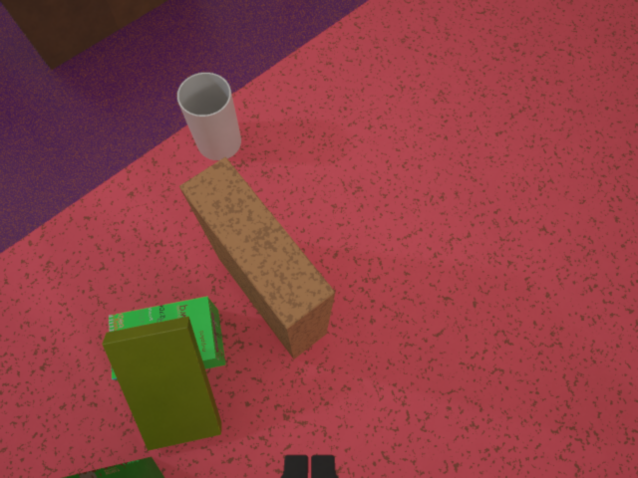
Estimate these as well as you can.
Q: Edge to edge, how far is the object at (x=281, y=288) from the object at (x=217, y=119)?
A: around 8.4 centimetres
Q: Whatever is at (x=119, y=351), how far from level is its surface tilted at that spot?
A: around 48°
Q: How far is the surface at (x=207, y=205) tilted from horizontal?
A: around 0°
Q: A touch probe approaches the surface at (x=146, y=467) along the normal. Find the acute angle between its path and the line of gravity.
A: around 90°
